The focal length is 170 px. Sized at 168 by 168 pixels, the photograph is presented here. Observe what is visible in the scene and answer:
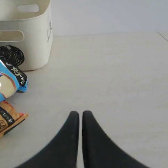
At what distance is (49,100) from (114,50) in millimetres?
290

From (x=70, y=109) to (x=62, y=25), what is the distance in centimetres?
38.5

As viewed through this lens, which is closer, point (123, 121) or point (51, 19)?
point (123, 121)

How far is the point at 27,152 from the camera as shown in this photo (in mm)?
283

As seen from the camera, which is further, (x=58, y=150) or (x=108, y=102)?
(x=108, y=102)

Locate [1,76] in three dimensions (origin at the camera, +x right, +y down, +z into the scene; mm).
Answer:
(-163, -15, 341)

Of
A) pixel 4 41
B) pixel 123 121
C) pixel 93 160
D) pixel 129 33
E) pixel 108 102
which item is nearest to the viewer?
pixel 93 160

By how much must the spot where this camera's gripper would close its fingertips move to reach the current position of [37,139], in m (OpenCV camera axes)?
(-0.077, 0.069, 0.179)

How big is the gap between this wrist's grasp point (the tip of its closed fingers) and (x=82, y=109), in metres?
0.23

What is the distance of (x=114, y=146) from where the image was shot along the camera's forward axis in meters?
0.08

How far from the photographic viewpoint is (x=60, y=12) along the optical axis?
1.959 ft

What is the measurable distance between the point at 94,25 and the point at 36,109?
41.2 centimetres

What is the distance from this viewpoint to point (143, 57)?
0.52 metres

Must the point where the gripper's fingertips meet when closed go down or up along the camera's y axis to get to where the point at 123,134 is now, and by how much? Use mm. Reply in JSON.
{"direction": "down", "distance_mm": 61}

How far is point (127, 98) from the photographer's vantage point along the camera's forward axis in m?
0.38

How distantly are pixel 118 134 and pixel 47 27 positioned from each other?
1.122ft

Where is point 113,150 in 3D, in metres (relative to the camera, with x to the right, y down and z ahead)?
(0.012, 0.027, 0.073)

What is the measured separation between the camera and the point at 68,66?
0.48m

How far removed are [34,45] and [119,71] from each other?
0.23 metres

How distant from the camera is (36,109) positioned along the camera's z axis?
35.6 centimetres

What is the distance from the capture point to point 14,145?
293 mm

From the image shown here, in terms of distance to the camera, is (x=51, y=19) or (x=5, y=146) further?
(x=51, y=19)

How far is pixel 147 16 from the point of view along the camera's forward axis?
63.0 cm

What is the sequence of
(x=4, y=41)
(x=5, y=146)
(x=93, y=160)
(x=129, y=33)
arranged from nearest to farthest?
(x=93, y=160) → (x=5, y=146) → (x=4, y=41) → (x=129, y=33)

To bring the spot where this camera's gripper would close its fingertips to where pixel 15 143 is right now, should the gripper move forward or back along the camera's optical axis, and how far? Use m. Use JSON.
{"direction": "forward", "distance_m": 0.175}

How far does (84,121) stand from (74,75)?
0.35 m

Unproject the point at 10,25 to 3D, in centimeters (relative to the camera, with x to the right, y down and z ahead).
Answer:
(-16.1, -12.7, 37.5)
